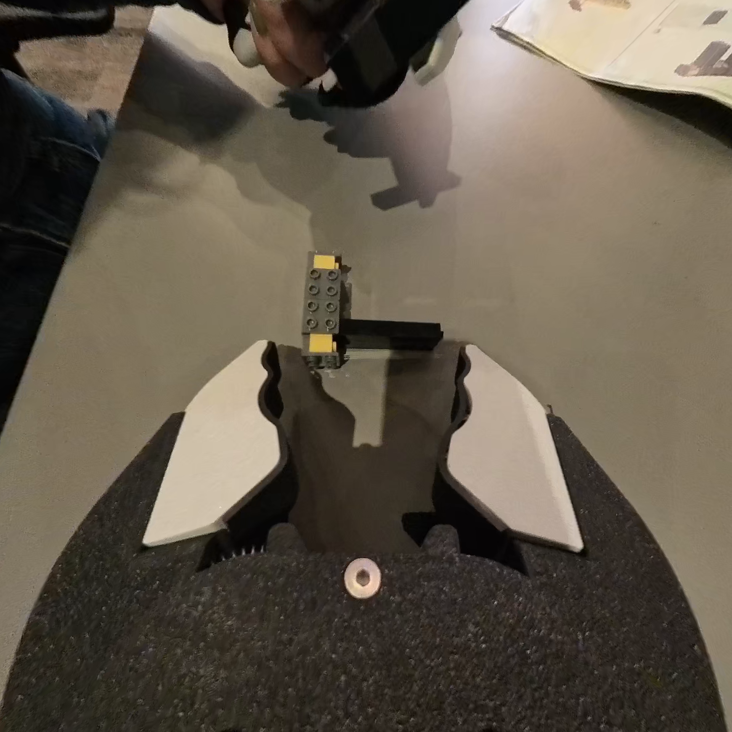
Query: The open instruction booklet at (633, 47) farther than the small build at (323, 305) by?
(A) 42mm
(B) 24mm
(C) 75mm
(D) 132mm
Result: C
Query: Please tell me the depth of pixel (624, 100) as seen from the camera.
(A) 332mm
(B) 121mm
(C) 200mm
Result: C
Query: Quick one: how much further out is pixel (162, 216) than the black bar at (392, 333)?
(A) 20mm
(B) 38mm
(C) 11mm
Result: B
Query: Depth reading at pixel (371, 188)?
(A) 265mm
(B) 181mm
Result: B
Query: If I'm looking through this camera, how far away is the grey table at (554, 277)?
(A) 338mm
(B) 700mm
(C) 164mm
Result: C
